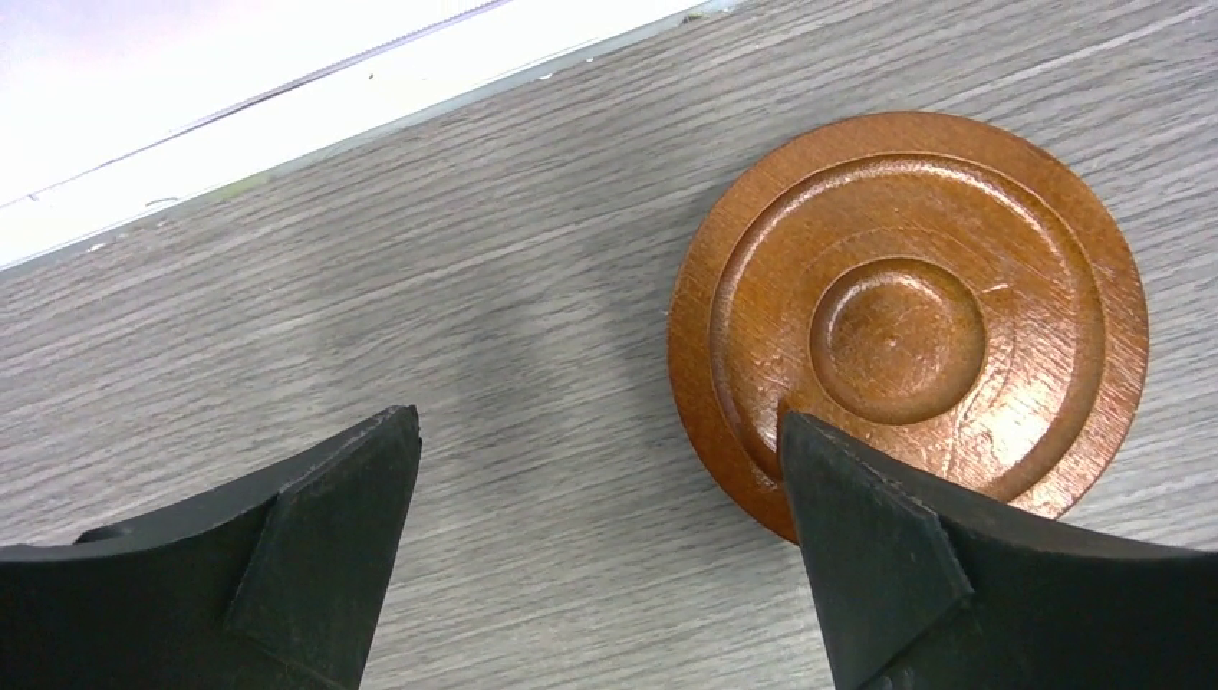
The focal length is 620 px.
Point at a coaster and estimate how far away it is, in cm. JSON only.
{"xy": [911, 301], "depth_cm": 14.9}
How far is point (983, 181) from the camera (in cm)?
14.4
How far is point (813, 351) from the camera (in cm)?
15.2
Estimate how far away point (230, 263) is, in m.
0.18
